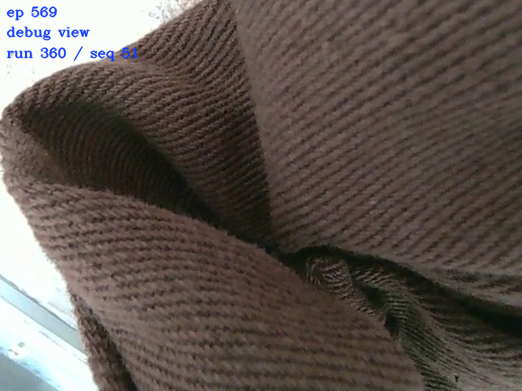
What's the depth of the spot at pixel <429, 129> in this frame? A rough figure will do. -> 5 centimetres
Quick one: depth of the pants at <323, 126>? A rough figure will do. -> 6 centimetres
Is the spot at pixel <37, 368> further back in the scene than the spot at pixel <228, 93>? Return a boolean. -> True
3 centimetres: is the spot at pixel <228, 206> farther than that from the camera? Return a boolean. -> True
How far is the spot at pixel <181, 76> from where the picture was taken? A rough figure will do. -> 7 centimetres
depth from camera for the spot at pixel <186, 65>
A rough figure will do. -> 7 centimetres
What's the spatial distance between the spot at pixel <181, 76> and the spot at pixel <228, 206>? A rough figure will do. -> 2 centimetres
